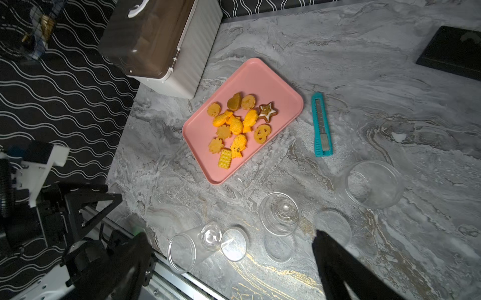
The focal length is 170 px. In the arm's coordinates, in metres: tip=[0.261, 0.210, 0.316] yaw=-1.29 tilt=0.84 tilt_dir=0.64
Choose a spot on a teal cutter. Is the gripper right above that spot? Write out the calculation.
Teal cutter: at (323, 145)
Where the gripper would land: (286, 215)
Gap right in the picture ~ 0.089 m
Gap up in the picture ~ 0.132 m
Picture right, in the arm's axes = (cos(yaw), sin(yaw)) = (cos(-1.29), sin(-1.29)) = (0.277, -0.961)
Picture up, in the arm's axes = (-sin(yaw), cos(yaw)) = (0.961, 0.277)
Move = gap right * picture right + gap up * picture up = 0.089 * (0.277, -0.961) + 0.132 * (0.961, 0.277) = (0.152, -0.049) m
New position = tip + move = (0.261, 0.210) + (0.152, -0.049) = (0.413, 0.161) m
Length of the move = sqrt(0.152**2 + (-0.049)**2) = 0.160 m
Lined up (within 0.02 m)? 0.160 >= 0.02, so no
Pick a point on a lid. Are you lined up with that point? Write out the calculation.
Lid: at (141, 39)
Where the gripper would land: (286, 215)
Gap right in the picture ~ -0.256 m
Gap up in the picture ~ 0.340 m
Picture right, in the arm's axes = (cos(yaw), sin(yaw)) = (cos(-1.29), sin(-1.29)) = (0.277, -0.961)
Picture up, in the arm's axes = (-sin(yaw), cos(yaw)) = (0.961, 0.277)
Move = gap right * picture right + gap up * picture up = -0.256 * (0.277, -0.961) + 0.340 * (0.961, 0.277) = (0.256, 0.340) m
New position = tip + move = (0.261, 0.210) + (0.256, 0.340) = (0.517, 0.550) m
Length of the move = sqrt(0.256**2 + 0.340**2) = 0.426 m
Lined up (within 0.02 m)? 0.426 >= 0.02, so no
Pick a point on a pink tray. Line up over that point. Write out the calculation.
Pink tray: at (254, 79)
Where the gripper would land: (286, 215)
Gap right in the picture ~ -0.055 m
Gap up in the picture ~ 0.333 m
Picture right, in the arm's axes = (cos(yaw), sin(yaw)) = (cos(-1.29), sin(-1.29)) = (0.277, -0.961)
Picture up, in the arm's axes = (-sin(yaw), cos(yaw)) = (0.961, 0.277)
Move = gap right * picture right + gap up * picture up = -0.055 * (0.277, -0.961) + 0.333 * (0.961, 0.277) = (0.305, 0.145) m
New position = tip + move = (0.261, 0.210) + (0.305, 0.145) = (0.566, 0.355) m
Length of the move = sqrt(0.305**2 + 0.145**2) = 0.338 m
Lined up before the move (within 0.02 m)? 0.338 >= 0.02, so no
